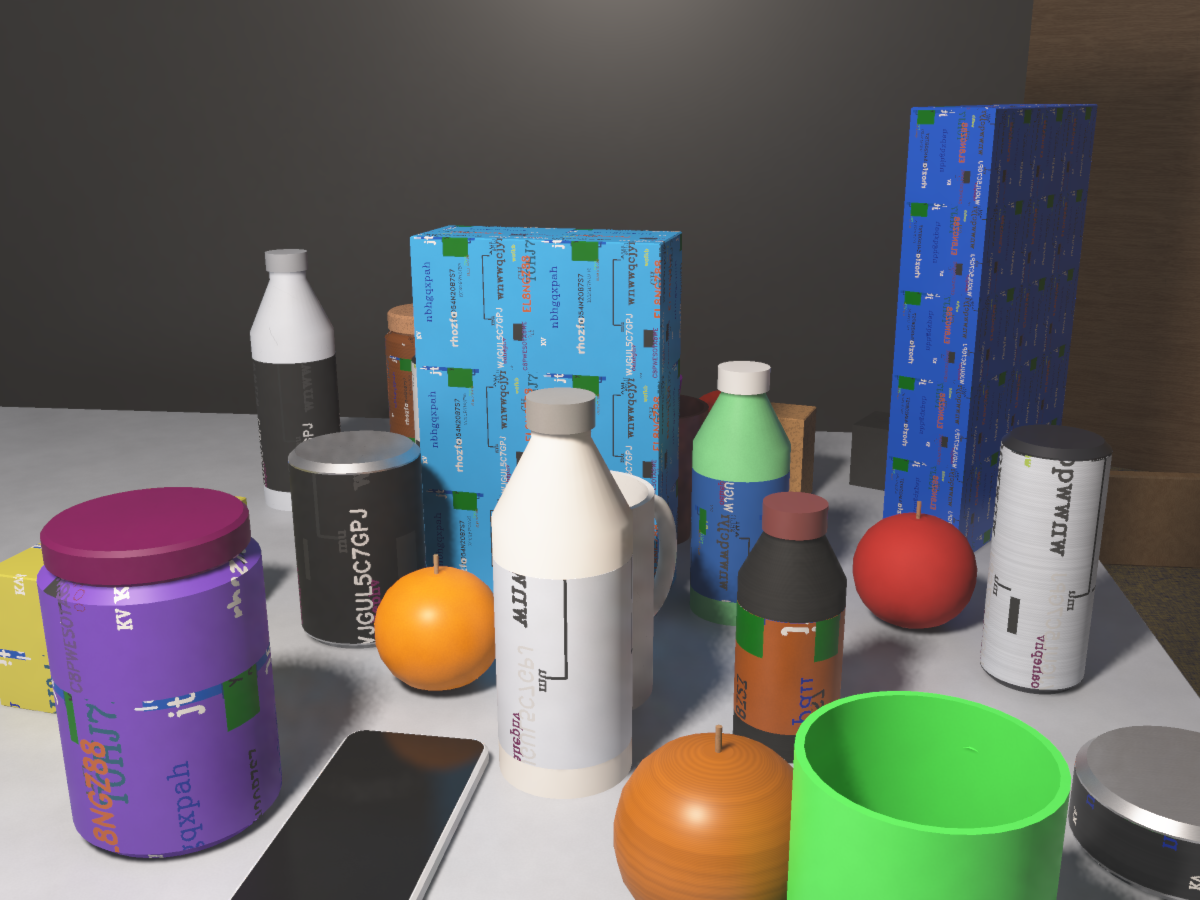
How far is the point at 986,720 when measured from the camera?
40.3 cm

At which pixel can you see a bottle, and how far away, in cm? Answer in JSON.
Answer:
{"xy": [563, 608], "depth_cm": 50.6}

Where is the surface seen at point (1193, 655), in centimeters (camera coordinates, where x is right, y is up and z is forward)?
(107.0, -37.0, 214.6)

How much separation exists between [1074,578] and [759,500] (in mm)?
172

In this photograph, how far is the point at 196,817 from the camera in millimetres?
486

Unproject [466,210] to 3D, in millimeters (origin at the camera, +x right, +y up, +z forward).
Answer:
(-136, 244, 1215)

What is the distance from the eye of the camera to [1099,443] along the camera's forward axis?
593 mm

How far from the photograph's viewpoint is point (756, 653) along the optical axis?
55.2 cm

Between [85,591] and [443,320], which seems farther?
[443,320]

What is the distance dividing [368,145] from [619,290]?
2.085ft

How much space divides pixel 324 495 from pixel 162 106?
0.751m

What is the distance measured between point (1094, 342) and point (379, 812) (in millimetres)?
3032

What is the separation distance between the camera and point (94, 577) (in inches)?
17.88

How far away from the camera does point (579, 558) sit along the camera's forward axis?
500mm

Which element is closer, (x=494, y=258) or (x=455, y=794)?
(x=455, y=794)

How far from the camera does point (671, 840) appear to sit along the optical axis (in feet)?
1.362

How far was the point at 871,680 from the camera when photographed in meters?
0.638

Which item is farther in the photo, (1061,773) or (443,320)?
(443,320)
